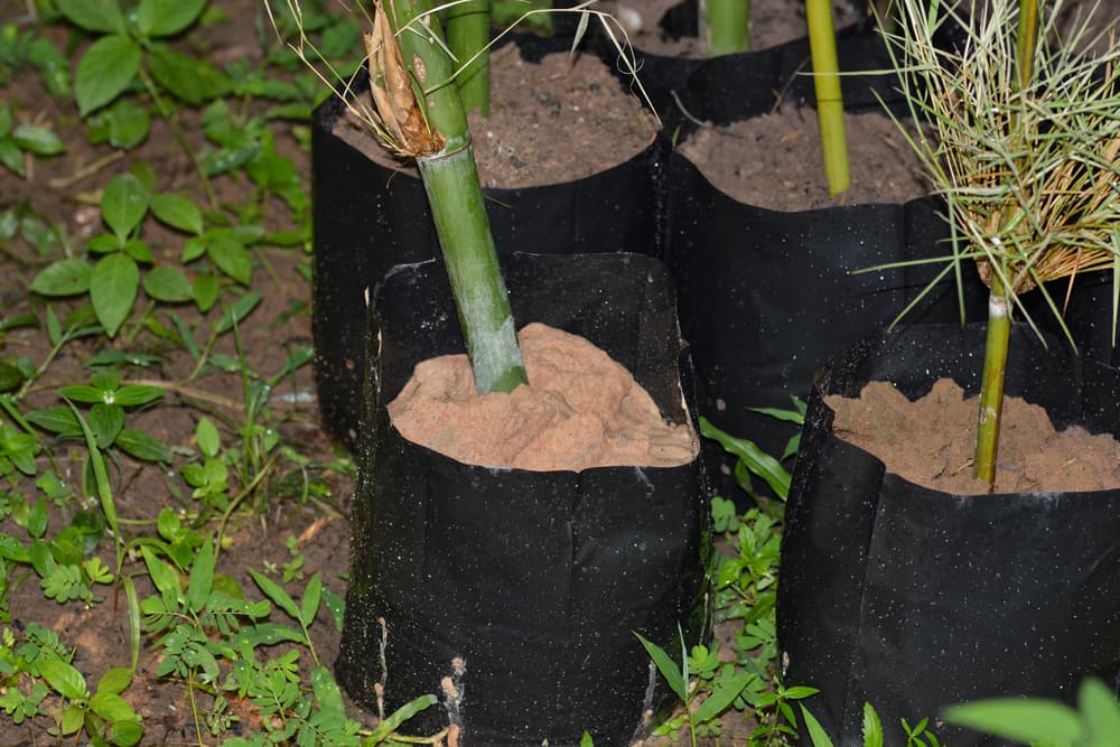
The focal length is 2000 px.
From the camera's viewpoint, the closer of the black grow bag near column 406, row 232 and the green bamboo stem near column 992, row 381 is the green bamboo stem.
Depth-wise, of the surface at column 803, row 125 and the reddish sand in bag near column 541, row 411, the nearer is the reddish sand in bag near column 541, row 411.
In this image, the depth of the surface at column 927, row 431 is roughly 41.0 inches.
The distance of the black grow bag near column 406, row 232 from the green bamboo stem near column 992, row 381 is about 14.0 inches.
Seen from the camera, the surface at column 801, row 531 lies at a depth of 40.1 inches.
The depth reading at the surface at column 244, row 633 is 42.0 inches.
